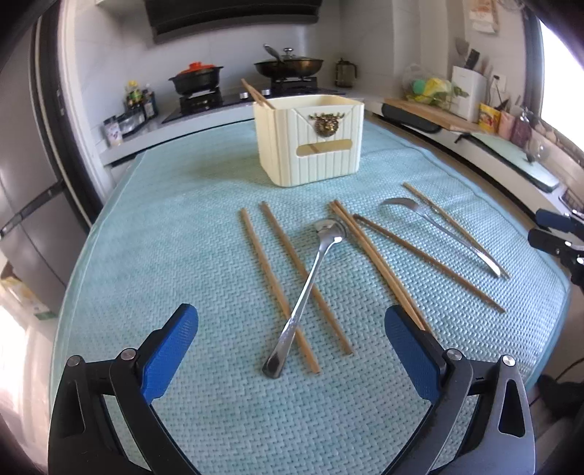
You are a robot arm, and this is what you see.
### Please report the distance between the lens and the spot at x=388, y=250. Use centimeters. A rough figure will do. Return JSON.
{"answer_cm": 24}

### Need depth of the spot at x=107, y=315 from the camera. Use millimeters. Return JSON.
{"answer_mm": 189}

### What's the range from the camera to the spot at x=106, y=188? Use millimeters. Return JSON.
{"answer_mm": 598}

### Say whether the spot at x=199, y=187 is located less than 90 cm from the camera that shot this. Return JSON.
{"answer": true}

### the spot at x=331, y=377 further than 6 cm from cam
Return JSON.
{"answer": true}

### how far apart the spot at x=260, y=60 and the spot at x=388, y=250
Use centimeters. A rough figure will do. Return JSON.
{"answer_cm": 128}

